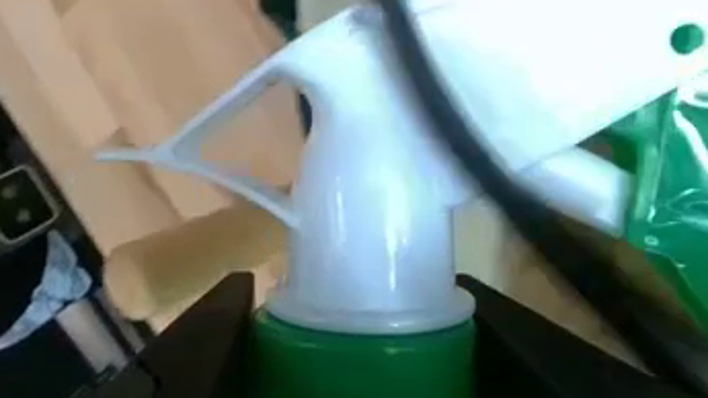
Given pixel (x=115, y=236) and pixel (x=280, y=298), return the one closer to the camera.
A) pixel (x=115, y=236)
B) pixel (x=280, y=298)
B) pixel (x=280, y=298)
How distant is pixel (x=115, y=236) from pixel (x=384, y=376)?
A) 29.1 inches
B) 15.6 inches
B) 15.6 inches
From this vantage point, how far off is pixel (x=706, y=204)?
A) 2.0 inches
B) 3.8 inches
B) 3.8 inches
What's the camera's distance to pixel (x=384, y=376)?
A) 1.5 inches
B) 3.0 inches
B) 3.0 inches
